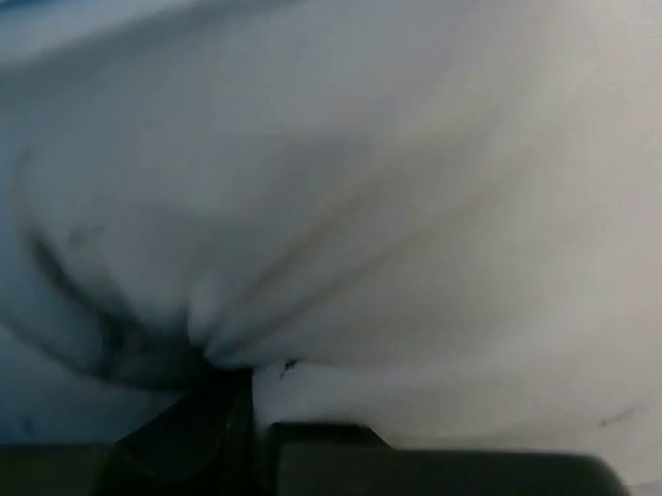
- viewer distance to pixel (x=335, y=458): 3cm.
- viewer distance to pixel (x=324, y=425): 9cm.
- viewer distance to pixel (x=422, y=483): 3cm.
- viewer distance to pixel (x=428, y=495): 3cm.
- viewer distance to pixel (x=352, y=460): 3cm.
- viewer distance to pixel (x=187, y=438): 8cm.
